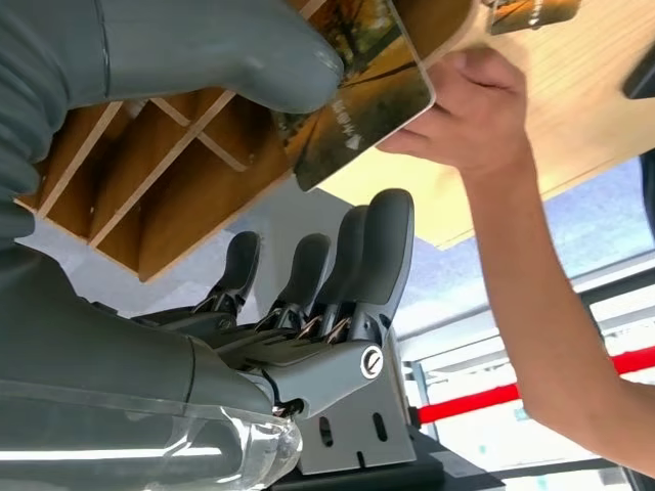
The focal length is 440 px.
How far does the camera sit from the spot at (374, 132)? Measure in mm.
about 141 mm

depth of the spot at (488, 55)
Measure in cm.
about 30 cm

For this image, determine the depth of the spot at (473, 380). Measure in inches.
about 111 in

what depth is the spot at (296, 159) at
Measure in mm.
about 160 mm

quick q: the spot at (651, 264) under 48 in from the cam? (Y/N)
N

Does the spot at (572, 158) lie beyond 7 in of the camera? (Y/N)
Y

